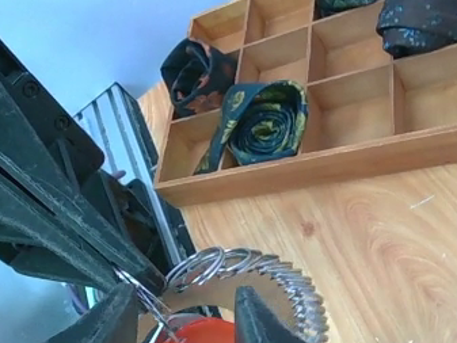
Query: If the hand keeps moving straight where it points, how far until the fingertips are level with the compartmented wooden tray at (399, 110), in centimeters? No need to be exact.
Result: 31 cm
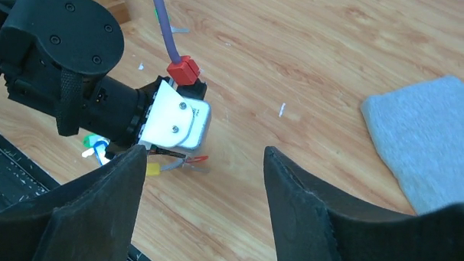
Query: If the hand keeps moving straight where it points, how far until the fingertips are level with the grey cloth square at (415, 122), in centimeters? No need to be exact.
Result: 20 cm
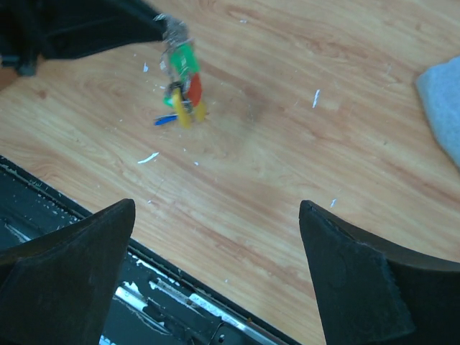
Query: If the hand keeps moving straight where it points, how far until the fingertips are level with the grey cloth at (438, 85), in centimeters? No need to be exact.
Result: 22 cm
